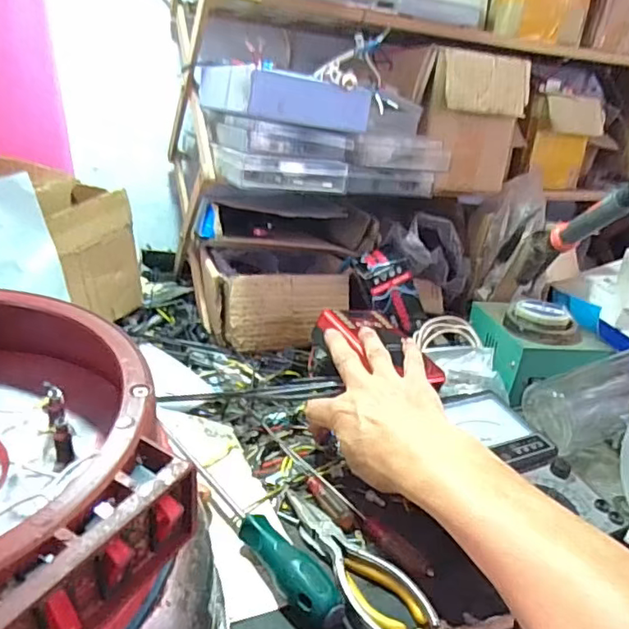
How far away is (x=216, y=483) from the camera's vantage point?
462mm

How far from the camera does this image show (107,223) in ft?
2.002

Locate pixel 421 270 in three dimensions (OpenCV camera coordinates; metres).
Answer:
(0.139, -0.057, 0.736)

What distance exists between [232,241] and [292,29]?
13.17 inches

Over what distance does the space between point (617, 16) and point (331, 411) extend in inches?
26.62

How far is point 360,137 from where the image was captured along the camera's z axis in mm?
587

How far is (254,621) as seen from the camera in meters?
0.365

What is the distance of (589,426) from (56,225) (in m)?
0.563

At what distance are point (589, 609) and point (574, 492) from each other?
205 mm

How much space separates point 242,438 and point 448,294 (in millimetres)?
346

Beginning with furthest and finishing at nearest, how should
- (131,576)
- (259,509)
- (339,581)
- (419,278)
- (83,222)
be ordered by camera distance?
(419,278), (83,222), (259,509), (339,581), (131,576)

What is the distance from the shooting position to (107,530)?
0.197 metres

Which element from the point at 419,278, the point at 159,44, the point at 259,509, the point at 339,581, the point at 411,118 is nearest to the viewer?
the point at 339,581

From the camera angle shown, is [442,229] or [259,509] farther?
[442,229]

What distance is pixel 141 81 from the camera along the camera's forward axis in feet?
2.701

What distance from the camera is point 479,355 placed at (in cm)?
59.1

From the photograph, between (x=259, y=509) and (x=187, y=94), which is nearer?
(x=259, y=509)

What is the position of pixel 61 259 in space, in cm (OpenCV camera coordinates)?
(-25.1, -5.5, 56.4)

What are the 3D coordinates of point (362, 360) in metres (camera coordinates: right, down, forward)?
(0.042, 0.040, 0.496)

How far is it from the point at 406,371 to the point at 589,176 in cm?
61.8

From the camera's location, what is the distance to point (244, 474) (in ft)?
1.573

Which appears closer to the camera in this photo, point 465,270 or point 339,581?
point 339,581

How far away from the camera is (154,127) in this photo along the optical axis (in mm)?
852
